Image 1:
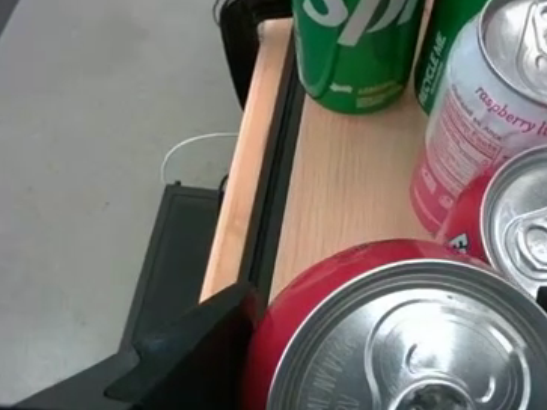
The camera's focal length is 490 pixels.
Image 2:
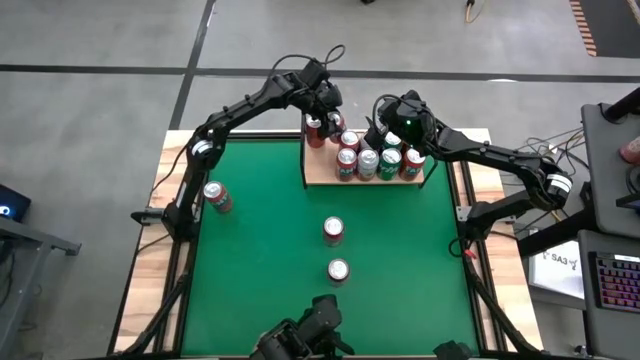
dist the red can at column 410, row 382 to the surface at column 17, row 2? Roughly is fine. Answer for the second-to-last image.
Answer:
72 inches
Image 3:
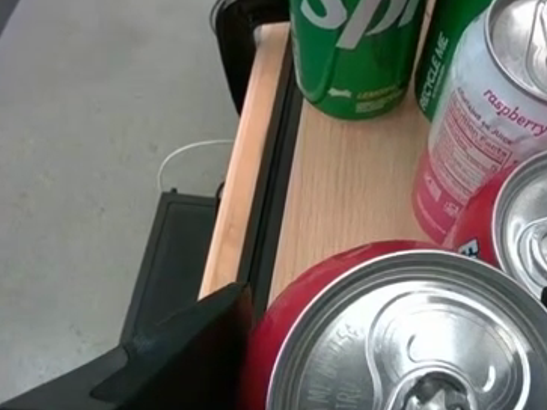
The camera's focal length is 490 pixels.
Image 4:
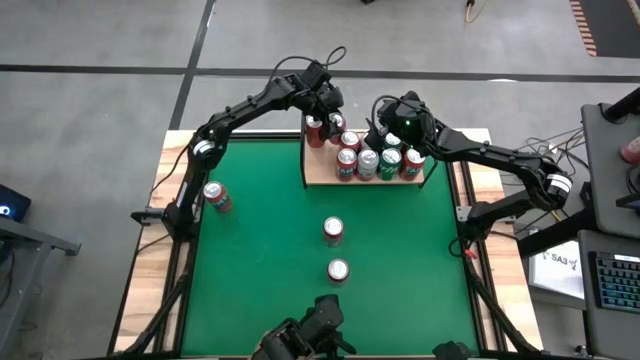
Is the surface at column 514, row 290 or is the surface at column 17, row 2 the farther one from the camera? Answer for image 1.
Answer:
The surface at column 17, row 2
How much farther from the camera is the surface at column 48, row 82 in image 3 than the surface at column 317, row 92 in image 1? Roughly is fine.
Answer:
47 inches
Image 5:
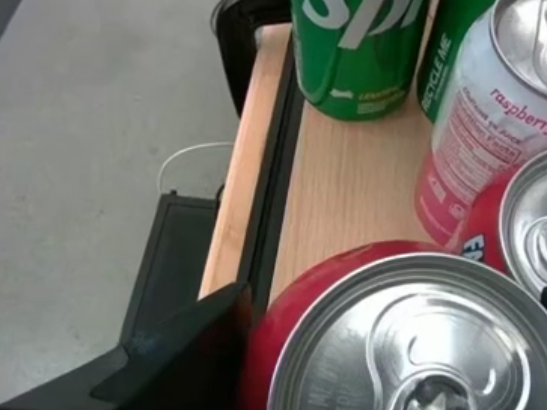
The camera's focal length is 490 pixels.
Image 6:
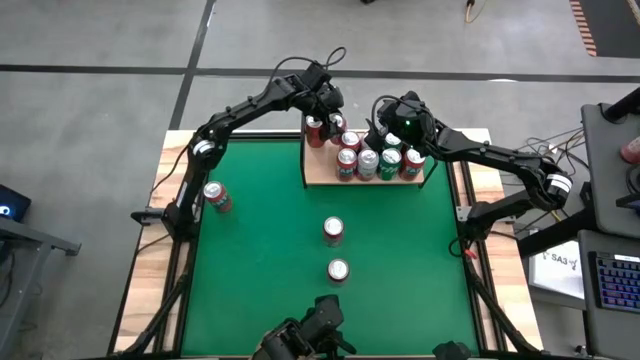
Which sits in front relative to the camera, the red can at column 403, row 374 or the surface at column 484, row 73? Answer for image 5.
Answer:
The red can at column 403, row 374
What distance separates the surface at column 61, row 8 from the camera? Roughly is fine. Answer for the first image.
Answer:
62 inches
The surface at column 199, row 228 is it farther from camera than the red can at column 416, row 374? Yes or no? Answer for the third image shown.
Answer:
Yes
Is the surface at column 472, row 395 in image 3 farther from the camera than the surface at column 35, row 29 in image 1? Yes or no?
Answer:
No
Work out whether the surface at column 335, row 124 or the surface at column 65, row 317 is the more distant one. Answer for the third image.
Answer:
The surface at column 65, row 317
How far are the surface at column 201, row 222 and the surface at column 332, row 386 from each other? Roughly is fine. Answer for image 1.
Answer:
23 inches
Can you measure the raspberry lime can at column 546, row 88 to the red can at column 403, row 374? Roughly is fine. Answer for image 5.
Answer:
4 inches
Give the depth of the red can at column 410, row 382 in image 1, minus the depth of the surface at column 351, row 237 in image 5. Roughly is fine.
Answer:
-7 inches
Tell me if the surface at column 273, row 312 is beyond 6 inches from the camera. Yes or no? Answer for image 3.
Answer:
No
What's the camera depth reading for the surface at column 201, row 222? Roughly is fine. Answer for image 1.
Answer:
26 inches
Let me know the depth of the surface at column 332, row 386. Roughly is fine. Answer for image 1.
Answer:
3 inches
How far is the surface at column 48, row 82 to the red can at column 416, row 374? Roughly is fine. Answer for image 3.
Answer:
62 inches
